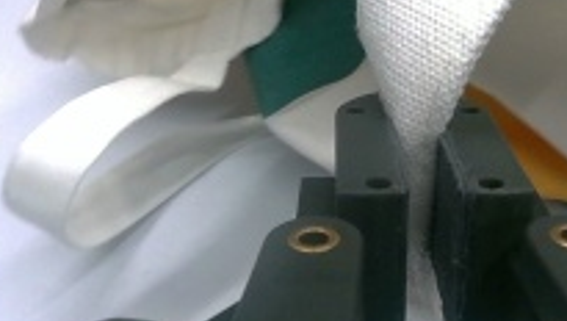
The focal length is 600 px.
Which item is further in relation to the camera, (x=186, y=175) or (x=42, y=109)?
(x=42, y=109)

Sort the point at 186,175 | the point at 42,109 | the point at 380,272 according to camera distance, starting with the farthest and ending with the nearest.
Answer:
the point at 42,109
the point at 186,175
the point at 380,272

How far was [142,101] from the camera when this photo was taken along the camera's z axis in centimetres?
22.3

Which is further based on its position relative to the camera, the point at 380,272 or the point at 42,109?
the point at 42,109

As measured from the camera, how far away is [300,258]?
2.92 inches

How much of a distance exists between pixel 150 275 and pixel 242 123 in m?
0.08

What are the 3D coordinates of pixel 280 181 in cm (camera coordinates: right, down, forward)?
(0.0, 0.9, 25.5)

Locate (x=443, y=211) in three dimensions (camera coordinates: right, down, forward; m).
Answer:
(0.026, 0.008, 0.093)

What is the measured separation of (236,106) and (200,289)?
0.291 ft

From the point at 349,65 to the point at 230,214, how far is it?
0.256 ft

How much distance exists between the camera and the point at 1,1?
399 millimetres

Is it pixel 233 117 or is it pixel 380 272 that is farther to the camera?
pixel 233 117

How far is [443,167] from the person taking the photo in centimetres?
9.3

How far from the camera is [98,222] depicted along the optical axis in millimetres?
247

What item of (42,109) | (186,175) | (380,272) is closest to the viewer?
(380,272)

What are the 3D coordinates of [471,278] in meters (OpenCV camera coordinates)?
(0.027, 0.017, 0.083)

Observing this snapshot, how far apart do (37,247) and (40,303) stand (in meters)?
0.03

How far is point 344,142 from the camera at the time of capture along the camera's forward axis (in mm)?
99

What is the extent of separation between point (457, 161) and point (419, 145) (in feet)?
0.04

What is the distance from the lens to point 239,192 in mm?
254

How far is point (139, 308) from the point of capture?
0.726 feet

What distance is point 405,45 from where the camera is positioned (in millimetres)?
99

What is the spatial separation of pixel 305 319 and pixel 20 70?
0.32 meters
